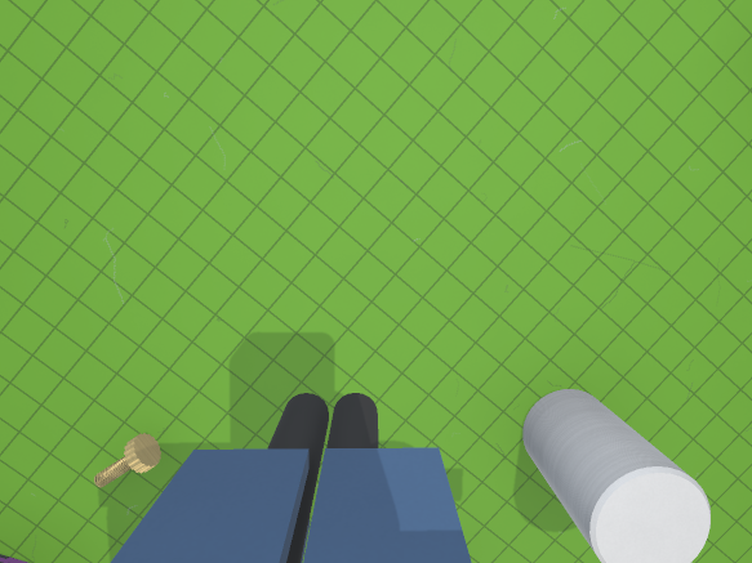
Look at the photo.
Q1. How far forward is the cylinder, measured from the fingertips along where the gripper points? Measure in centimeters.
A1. 1.7

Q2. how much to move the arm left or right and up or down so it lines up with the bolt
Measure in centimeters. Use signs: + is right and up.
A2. -8.3, -4.6

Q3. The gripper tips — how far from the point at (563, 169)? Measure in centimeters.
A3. 13.4

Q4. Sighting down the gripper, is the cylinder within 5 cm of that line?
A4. No

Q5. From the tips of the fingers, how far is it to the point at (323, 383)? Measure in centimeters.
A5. 7.5

